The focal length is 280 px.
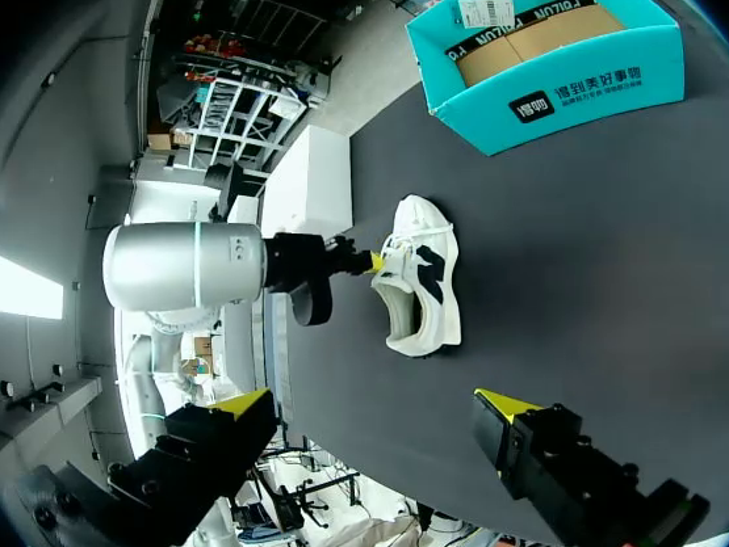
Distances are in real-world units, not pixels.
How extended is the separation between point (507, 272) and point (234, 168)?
12.394ft

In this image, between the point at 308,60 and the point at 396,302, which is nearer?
the point at 396,302

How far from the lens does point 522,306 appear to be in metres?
0.356

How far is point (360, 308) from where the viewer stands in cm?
66.8

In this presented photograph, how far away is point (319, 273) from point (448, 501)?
501 millimetres

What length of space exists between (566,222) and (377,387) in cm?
51.1

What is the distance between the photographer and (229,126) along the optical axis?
140.57 inches

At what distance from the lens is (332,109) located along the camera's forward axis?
2713 mm

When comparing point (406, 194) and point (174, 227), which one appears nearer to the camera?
point (174, 227)

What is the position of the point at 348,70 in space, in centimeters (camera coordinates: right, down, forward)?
(-20.6, -238.8, 257.8)

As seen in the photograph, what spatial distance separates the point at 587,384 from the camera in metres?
0.255

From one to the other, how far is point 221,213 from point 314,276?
150.38 inches

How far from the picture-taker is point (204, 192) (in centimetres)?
429.4

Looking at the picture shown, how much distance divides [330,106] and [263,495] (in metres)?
3.890

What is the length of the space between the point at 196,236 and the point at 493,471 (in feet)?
1.790

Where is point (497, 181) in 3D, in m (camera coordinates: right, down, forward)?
(0.217, -0.156, 0.402)

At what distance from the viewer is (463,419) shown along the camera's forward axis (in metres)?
0.407

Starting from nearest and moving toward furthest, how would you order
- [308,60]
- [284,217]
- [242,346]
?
[284,217] → [242,346] → [308,60]

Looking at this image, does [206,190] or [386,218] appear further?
[206,190]

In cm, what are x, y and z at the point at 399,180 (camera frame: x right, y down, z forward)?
(7.8, -21.0, 59.2)

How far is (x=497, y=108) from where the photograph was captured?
29.4 centimetres

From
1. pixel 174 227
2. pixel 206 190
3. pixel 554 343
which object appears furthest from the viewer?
pixel 206 190

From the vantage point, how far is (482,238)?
0.421 metres
